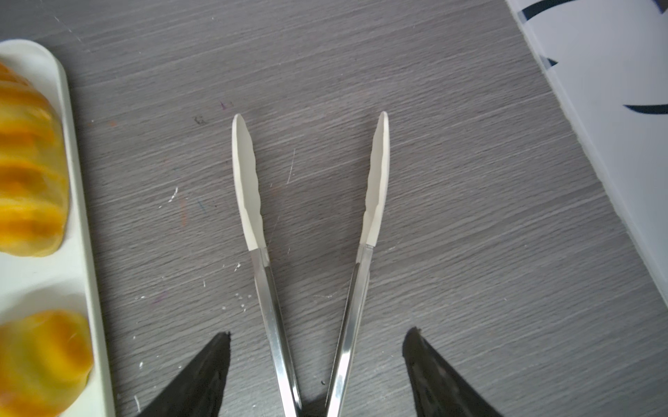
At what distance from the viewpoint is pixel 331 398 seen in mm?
152

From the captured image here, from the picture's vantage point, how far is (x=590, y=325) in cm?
17.0

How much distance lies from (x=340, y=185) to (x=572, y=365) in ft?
0.666

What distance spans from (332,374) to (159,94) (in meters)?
0.243

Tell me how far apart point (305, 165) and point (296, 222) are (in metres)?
0.043

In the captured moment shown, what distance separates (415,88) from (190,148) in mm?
194

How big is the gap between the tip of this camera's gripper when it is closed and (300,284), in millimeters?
78

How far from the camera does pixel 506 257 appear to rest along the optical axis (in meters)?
0.178

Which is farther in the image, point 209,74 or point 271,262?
point 209,74

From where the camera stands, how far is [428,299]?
171 millimetres

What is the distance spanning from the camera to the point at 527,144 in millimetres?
195

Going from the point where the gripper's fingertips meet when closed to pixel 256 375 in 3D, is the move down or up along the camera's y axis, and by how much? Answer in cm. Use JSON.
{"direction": "down", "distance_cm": 5.5}

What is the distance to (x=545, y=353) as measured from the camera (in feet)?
0.544

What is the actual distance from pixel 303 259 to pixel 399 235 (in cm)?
7.5

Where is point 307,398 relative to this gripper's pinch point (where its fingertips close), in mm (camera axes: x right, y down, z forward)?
(-7, 68, 64)

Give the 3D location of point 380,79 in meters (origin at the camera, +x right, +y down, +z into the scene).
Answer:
(0.053, -0.107, 0.203)

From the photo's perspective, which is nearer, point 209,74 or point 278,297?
point 278,297

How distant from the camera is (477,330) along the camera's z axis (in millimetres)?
168

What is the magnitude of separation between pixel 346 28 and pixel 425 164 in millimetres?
136

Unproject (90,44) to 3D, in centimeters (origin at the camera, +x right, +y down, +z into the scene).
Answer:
(-19.7, -13.5, 20.2)

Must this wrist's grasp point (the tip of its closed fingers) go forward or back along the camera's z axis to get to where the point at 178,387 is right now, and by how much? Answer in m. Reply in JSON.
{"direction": "back", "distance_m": 0.032}

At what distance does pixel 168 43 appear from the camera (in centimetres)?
20.4

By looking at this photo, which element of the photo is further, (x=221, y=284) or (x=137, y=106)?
(x=137, y=106)

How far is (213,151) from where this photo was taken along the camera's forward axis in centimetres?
18.7

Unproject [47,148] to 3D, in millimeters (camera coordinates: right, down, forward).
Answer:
(-188, -40, 162)
